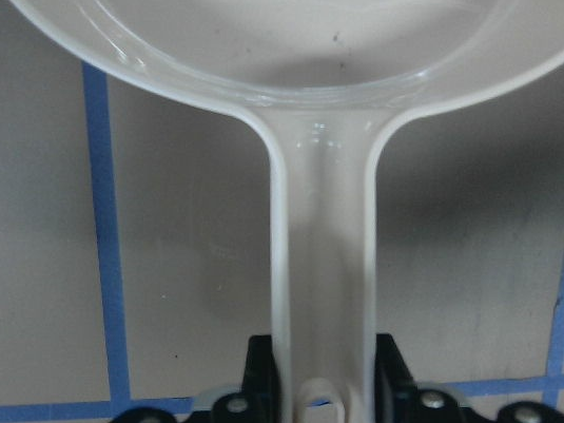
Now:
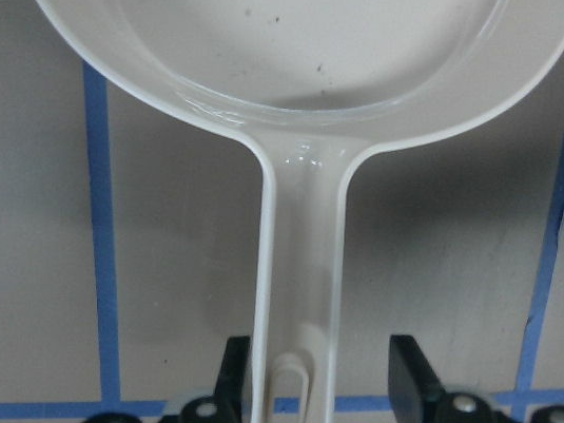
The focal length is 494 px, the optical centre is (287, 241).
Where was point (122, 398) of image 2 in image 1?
[132, 396]
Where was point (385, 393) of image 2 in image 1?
hidden
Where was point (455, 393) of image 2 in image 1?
on the gripper
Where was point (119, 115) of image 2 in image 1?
[119, 98]
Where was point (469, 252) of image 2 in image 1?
[493, 232]
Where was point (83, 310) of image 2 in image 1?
[89, 306]
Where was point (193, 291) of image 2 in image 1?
[203, 282]
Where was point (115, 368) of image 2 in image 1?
[124, 366]
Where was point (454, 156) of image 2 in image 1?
[474, 130]
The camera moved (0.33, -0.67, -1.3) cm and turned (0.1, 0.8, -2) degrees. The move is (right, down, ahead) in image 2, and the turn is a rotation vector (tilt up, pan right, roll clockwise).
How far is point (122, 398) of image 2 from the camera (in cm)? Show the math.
In image 1: (132, 396)
Lens distortion: small
Corrected for the turn = (132, 396) rotated by (-0.1, -0.8, 2) degrees = (119, 392)
Parallax in y = 392 - 398 = -6 px, too small to triangulate
Depth by eye ≈ 26.4 cm
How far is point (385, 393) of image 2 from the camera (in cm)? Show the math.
In image 1: hidden, so can't triangulate
Depth by eye ≈ 28.4 cm
